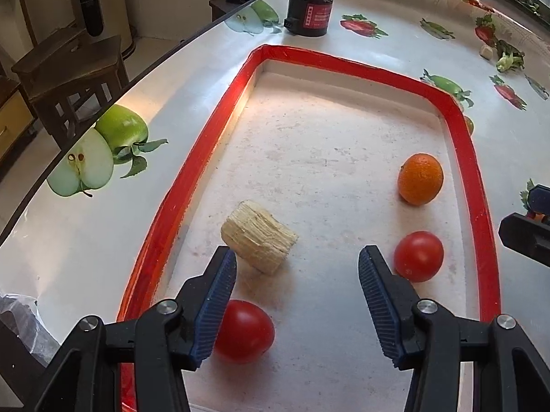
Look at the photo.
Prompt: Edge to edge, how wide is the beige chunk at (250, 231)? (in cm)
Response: 3.6

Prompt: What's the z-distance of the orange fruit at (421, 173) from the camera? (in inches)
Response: 6.9

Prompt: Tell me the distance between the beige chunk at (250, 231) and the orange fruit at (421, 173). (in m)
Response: 0.116

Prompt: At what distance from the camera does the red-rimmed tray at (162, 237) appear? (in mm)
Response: 136

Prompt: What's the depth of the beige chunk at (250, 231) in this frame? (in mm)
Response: 142

